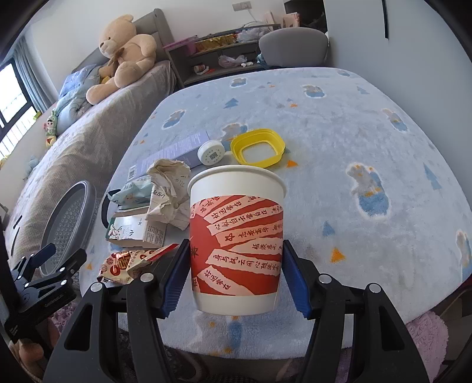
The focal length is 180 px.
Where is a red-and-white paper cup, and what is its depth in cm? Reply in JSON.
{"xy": [236, 202], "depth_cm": 9.4}
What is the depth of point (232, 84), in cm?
46.6
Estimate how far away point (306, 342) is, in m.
0.112
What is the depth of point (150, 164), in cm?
25.7
